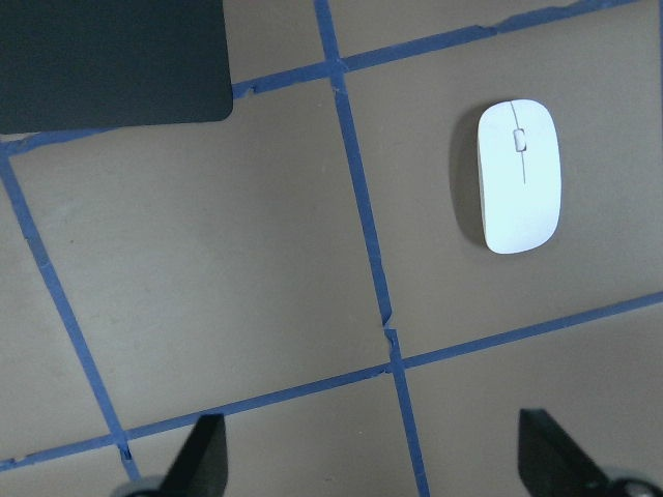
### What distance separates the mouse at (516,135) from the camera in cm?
I'd say 33.4 centimetres.

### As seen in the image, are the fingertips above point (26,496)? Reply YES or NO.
YES.

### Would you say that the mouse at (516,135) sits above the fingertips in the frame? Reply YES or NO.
YES.

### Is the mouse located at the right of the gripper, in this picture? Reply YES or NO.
YES

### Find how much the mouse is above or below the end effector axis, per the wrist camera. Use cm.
Moving 12.1 centimetres up aligns it.

